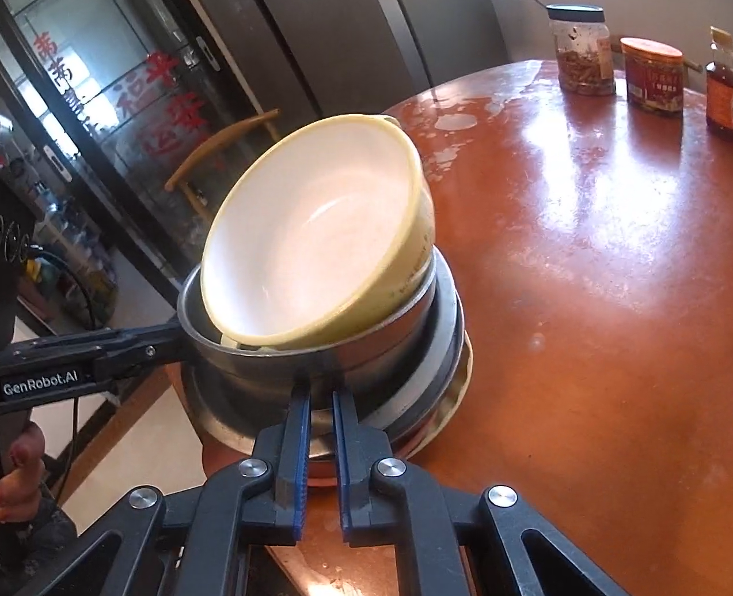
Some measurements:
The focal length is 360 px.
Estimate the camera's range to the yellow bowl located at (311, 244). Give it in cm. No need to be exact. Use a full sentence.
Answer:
The yellow bowl located at (311, 244) has a depth from the camera of 15 cm.
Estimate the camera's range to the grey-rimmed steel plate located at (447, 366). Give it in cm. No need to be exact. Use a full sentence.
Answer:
The grey-rimmed steel plate located at (447, 366) has a depth from the camera of 14 cm.
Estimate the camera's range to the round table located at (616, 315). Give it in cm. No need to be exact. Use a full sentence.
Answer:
The round table located at (616, 315) has a depth from the camera of 19 cm.
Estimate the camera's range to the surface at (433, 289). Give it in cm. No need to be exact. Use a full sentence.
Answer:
The surface at (433, 289) has a depth from the camera of 14 cm.
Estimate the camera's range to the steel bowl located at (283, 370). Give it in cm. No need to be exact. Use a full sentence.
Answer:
The steel bowl located at (283, 370) has a depth from the camera of 12 cm.
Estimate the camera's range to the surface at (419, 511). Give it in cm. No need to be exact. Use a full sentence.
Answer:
The surface at (419, 511) has a depth from the camera of 6 cm.
